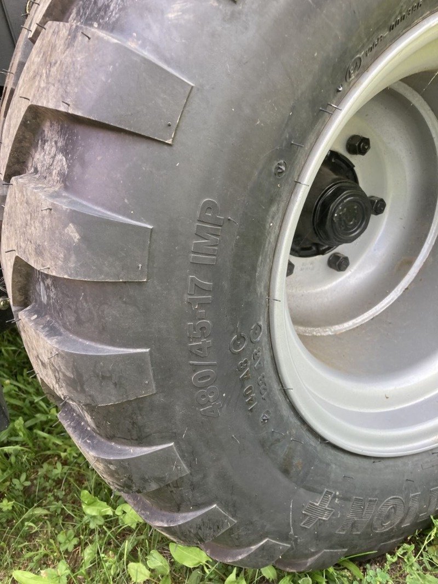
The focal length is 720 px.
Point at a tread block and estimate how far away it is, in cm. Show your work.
Position in the image: (84, 364)
Endpoints: (21, 335), (153, 393)
Size in the image = √((153 − 21)² + (393 − 335)²) = 144 px
Actual size ≈ 15.0 cm
Distance from the camera = focal length × actual size / size in the image = 720 × 15.0 / 144 = 75.0 cm
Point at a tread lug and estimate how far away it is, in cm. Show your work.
Position in the image: (124, 457)
Endpoints: (58, 416), (174, 479)
Size in the image = √((174 − 58)² + (479 − 416)²) = 132 px
Actual size ≈ 14.8 cm
Distance from the camera = focal length × actual size / size in the image = 720 × 14.8 / 132 = 80.7 cm
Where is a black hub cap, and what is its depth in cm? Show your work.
Position in the image: (332, 210)
Endpoints: (313, 255), (350, 162)
Size in the image = √((350 − 313)² + (255 − 162)²) = 100 px
Actual size ≈ 13.7 cm
Distance from the camera = focal length × actual size / size in the image = 720 × 13.7 / 100 = 98.6 cm
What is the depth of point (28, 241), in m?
0.736
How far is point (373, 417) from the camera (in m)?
0.977
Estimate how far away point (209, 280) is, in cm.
73.6
